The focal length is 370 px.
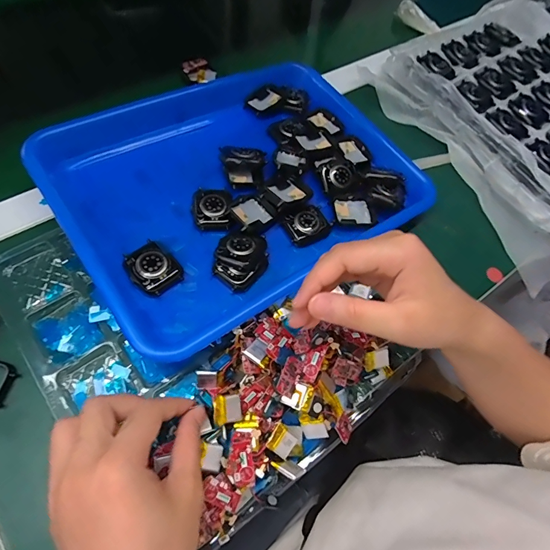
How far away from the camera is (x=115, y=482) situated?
182 mm

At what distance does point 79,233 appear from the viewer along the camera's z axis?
0.29 meters

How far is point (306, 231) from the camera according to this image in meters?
0.35

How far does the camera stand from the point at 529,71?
0.44 metres

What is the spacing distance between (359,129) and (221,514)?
0.39m

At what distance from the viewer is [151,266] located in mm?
297

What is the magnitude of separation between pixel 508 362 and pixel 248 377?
18.4 cm

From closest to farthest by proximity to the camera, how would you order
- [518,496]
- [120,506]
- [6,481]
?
[120,506] < [518,496] < [6,481]

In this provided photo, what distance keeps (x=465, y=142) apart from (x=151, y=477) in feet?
1.48

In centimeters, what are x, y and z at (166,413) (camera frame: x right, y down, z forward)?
(-6.7, 8.5, 23.0)

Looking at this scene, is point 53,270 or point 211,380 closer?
point 211,380

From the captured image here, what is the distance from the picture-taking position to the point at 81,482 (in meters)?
0.18

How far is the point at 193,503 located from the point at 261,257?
185mm

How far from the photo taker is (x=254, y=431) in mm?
261

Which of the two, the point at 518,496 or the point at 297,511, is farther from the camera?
the point at 297,511

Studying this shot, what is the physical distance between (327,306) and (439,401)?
26.6cm

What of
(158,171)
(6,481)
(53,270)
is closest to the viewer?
(6,481)

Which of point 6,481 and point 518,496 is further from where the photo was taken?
point 6,481

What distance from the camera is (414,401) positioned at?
16.40 inches

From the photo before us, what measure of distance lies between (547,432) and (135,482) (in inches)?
12.16

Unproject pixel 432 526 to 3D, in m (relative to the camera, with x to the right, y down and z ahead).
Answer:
(0.104, 0.165, 0.247)

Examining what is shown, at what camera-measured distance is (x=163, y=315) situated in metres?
0.29

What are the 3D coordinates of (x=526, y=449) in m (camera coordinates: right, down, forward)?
(0.208, 0.144, 0.310)
